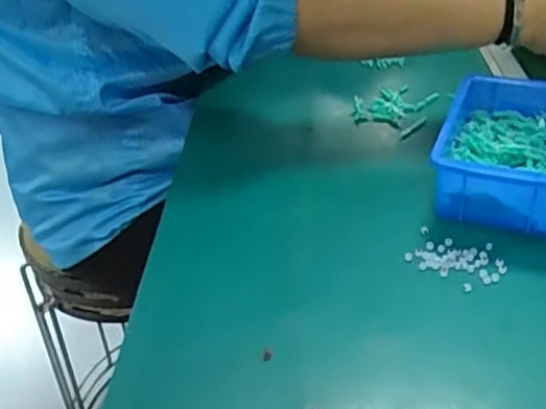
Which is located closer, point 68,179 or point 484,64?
point 484,64

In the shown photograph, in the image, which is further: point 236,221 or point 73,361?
point 73,361

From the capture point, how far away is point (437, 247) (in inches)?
16.90

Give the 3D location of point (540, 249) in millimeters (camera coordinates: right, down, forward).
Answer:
(181, 31, 423)

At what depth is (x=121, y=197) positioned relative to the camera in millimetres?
706

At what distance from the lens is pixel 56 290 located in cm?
83.4

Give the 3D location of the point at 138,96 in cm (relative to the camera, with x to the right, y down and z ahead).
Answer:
(-13.1, -10.6, 63.0)

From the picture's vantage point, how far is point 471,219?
44.6 cm

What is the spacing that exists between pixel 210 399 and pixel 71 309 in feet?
1.780

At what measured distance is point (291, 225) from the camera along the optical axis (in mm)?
486

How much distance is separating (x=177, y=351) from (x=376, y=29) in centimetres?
36.8

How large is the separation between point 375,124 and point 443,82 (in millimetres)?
90

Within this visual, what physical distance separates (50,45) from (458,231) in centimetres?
45.6

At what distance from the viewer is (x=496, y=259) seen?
0.418 metres

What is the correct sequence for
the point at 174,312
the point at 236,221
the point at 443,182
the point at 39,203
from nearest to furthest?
the point at 174,312
the point at 443,182
the point at 236,221
the point at 39,203

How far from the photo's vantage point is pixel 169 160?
0.694 metres

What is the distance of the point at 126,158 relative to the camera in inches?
27.15

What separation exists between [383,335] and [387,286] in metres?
0.044

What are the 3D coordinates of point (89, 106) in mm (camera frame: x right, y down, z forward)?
(-176, -94, 621)

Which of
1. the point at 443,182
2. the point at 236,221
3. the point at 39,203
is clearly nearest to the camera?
the point at 443,182

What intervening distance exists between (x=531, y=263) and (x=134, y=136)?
421 mm

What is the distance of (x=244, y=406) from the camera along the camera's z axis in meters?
0.340
